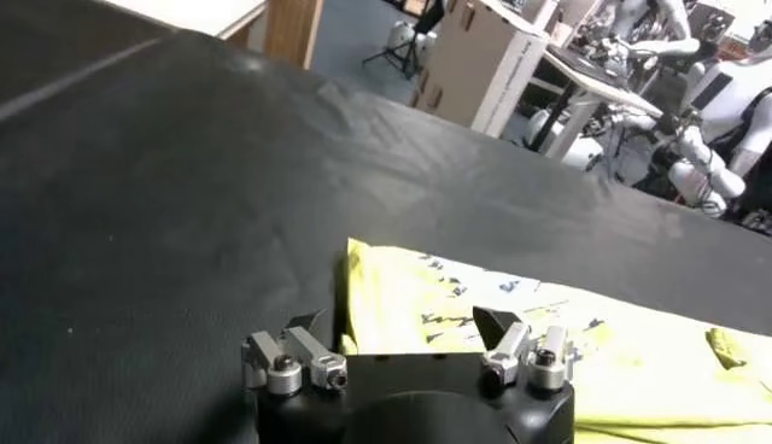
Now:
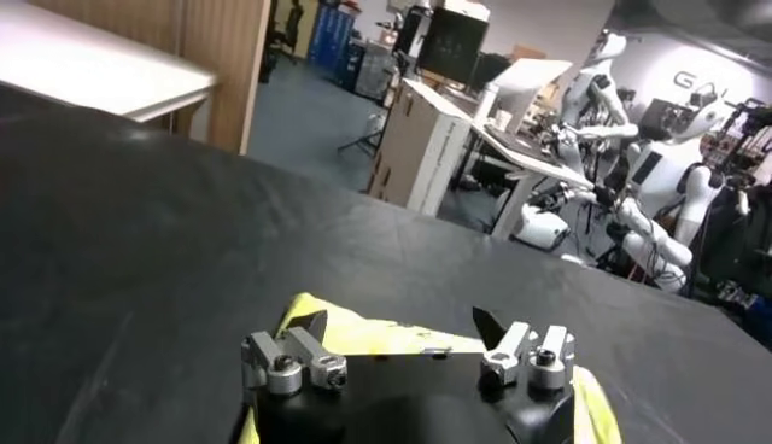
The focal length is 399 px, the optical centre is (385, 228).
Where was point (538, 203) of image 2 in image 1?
[582, 126]
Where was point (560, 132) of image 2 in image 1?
[611, 46]
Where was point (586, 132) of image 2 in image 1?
[640, 47]
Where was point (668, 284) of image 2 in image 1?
[711, 214]
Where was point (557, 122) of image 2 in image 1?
[607, 34]
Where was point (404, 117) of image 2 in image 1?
[462, 31]
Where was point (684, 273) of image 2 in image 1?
[726, 203]
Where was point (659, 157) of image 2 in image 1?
[728, 80]
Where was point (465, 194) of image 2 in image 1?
hidden
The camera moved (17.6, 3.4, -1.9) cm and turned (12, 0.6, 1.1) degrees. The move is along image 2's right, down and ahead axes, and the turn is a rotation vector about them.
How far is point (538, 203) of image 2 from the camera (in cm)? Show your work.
Match in image 1: (582, 126)
Lens distortion: small
Without the rotation = (582, 126) rotated by (-12, -0.6, -1.1) degrees = (570, 208)
Shift in x = 570 - 538 = 32 px
Pixels from centre = 570 - 385 = 185 px
Depth = (focal length * move right - pixels from centre * move ahead) / shift = (399 * 17.6 - 185 * (-1.9)) / 32 = (7022.4 - (-351.5)) / 32 = 7373.9 / 32 = 230.4 cm
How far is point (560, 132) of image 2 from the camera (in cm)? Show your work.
Match in image 1: (611, 46)
Lens distortion: small
Without the rotation = (611, 46) rotated by (-12, -0.6, -1.1) degrees = (588, 136)
Shift in x = 588 - 560 = 28 px
Pixels from centre = 588 - 385 = 203 px
Depth = (focal length * move right - pixels from centre * move ahead) / shift = (399 * 17.6 - 203 * (-1.9)) / 28 = (7022.4 - (-385.7)) / 28 = 7408.1 / 28 = 264.6 cm
